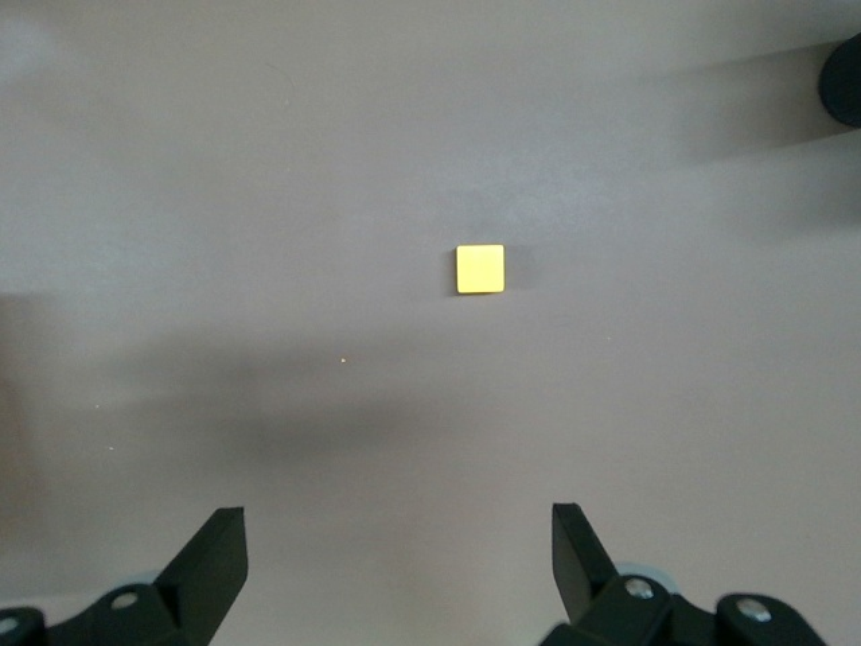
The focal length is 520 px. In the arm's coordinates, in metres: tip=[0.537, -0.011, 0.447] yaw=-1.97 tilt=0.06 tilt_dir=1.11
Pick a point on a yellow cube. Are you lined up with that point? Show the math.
Yellow cube: pixel (479, 261)
Spot straight below the gripper: (442, 332)
Offset right in the image ~ 0.041 m
Offset up in the image ~ 0.082 m
Image right, in the arm's axes = (cos(yaw), sin(yaw)) = (cos(-1.97), sin(-1.97)) = (-0.389, -0.921)
Image up, in the arm's axes = (-sin(yaw), cos(yaw)) = (0.921, -0.389)
Move = offset right * image right + offset up * image up = 0.041 * (-0.389, -0.921) + 0.082 * (0.921, -0.389) = (0.060, -0.070) m
Goal = tip + move = (0.537, -0.011) + (0.060, -0.070) = (0.597, -0.081) m
Distance to move = sqrt(0.060**2 + (-0.070)**2) = 0.092 m
Lined up (within 0.02 m)? 0.092 >= 0.02, so no
